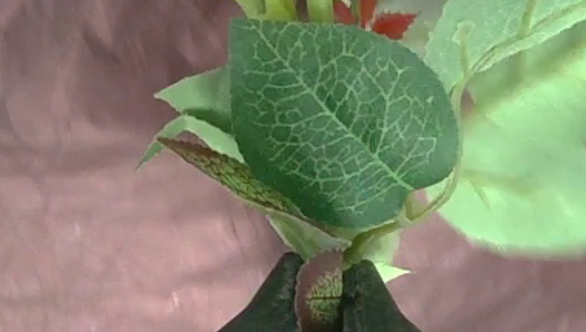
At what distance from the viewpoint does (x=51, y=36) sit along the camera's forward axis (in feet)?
0.49

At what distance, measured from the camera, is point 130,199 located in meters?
0.17

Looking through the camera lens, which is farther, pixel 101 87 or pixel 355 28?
pixel 101 87

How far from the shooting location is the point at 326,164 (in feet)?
0.33

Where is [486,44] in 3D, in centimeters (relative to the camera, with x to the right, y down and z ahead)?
(3.0, -1.9, 10.2)

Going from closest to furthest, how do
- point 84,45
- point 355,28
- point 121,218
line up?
point 355,28, point 84,45, point 121,218

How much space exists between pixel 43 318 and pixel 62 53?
0.08 metres

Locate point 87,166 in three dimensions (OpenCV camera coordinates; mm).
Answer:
(-50, 0, 165)

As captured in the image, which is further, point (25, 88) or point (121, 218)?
point (121, 218)

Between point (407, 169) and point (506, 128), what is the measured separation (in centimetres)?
3.3

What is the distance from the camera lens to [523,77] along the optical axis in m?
0.12

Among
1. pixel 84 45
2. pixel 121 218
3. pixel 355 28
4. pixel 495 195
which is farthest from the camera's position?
pixel 121 218

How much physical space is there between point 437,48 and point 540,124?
0.03m

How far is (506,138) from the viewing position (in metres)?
0.12

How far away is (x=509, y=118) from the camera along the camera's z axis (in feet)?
0.40

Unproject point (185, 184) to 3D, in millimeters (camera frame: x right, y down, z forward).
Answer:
(-27, 5, 173)

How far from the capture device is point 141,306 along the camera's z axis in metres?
0.19

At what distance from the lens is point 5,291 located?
18.0 cm

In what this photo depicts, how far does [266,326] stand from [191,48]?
3.08 inches

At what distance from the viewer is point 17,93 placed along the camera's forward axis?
15.3 centimetres

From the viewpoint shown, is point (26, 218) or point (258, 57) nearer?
point (258, 57)

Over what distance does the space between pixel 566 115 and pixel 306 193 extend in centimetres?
5.1

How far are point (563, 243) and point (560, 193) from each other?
0.034 ft
